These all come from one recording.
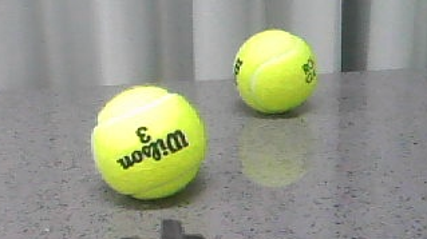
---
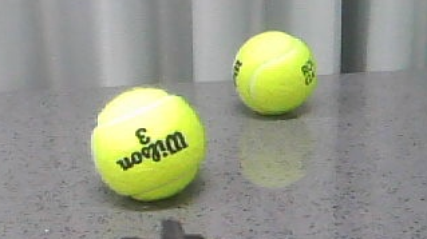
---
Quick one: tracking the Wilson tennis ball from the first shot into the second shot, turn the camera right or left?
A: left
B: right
A
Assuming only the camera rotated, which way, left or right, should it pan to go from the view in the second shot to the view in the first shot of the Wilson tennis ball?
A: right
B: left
B
